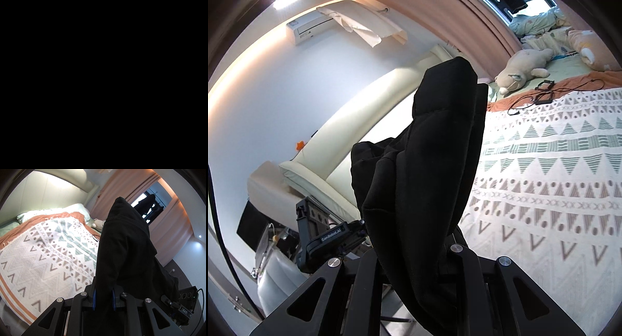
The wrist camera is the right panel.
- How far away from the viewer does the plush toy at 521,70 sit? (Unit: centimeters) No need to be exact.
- 70 centimeters, roughly.
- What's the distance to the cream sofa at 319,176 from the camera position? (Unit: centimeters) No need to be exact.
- Close to 83 centimeters.
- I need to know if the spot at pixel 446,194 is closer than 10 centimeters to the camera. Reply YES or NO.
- YES.
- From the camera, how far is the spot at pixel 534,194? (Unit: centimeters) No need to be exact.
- Close to 34 centimeters.
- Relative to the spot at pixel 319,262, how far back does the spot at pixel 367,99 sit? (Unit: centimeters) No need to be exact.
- That's about 76 centimeters.
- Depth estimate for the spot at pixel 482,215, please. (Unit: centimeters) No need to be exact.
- It's about 43 centimeters away.
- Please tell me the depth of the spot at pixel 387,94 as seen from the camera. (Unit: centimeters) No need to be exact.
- It's 100 centimeters away.
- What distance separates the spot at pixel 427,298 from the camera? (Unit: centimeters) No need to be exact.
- Estimated at 7 centimeters.
